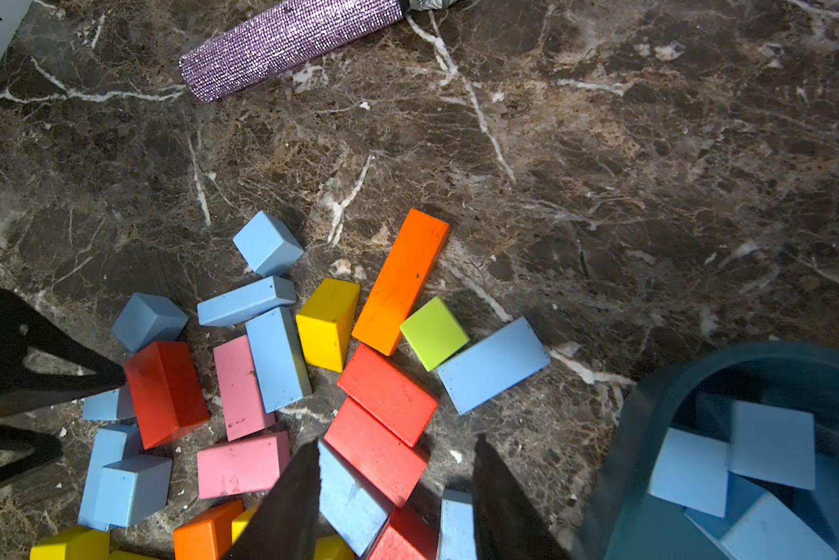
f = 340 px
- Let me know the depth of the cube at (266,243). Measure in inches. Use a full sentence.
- The range from the camera to the cube at (266,243) is 9.2 in.
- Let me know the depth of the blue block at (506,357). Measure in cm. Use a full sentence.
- Looking through the camera, the blue block at (506,357) is about 20.0 cm away.
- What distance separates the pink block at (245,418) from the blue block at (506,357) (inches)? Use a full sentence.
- From the pink block at (245,418) to the blue block at (506,357) it is 6.8 in.
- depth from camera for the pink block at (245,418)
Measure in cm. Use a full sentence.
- The distance from the camera to the pink block at (245,418) is 22.7 cm.
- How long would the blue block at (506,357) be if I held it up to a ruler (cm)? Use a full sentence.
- Taking its longest dimension, the blue block at (506,357) measures about 5.9 cm.
